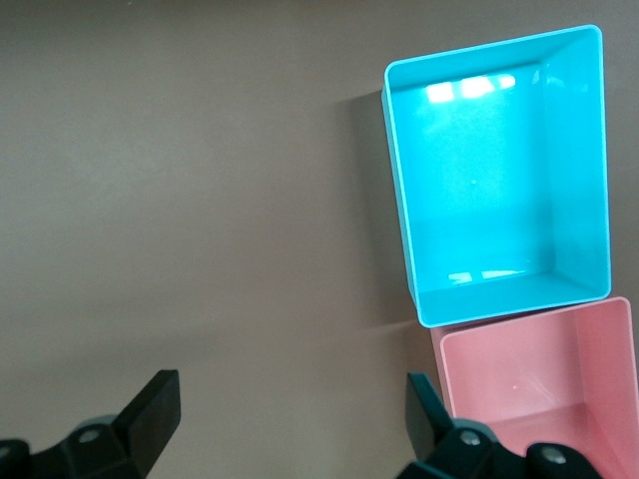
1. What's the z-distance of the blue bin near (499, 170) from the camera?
54.7 cm
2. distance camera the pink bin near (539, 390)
61.0 cm
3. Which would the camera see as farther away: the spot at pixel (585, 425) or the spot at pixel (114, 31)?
The spot at pixel (585, 425)
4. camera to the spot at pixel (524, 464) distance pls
10.0 cm
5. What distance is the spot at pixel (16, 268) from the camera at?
57.7 cm
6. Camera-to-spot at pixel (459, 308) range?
50.9 cm
